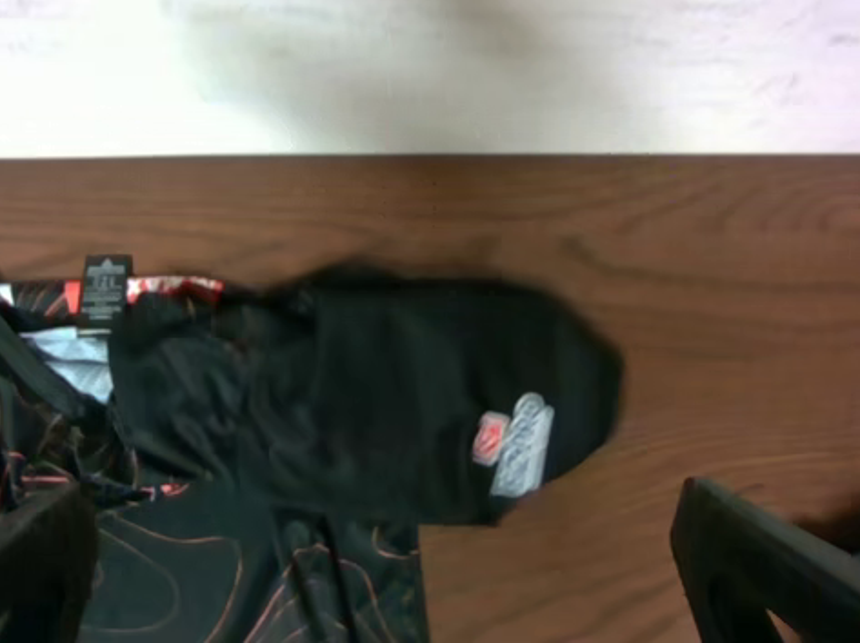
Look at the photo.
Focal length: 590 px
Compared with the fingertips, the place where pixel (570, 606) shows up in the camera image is lower.
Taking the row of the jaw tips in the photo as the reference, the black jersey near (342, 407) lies above it.
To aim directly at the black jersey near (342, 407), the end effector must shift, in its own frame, down.
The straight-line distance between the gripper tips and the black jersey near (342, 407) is 11 in.
